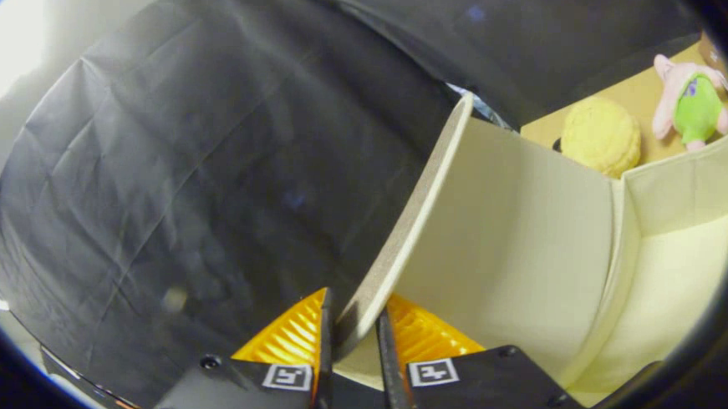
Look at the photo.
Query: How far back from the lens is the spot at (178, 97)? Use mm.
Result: The spot at (178, 97) has a depth from the camera of 528 millimetres.
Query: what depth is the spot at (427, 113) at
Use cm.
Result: The spot at (427, 113) has a depth from the camera of 72.0 centimetres.
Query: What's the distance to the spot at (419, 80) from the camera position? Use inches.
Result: From the viewpoint of this photo, the spot at (419, 80) is 28.7 inches away.
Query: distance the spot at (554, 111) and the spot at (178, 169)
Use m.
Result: The direct distance between the spot at (554, 111) and the spot at (178, 169) works out to 1.041 metres.
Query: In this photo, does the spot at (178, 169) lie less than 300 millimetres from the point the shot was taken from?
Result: no
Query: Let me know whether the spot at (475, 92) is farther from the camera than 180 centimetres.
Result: no
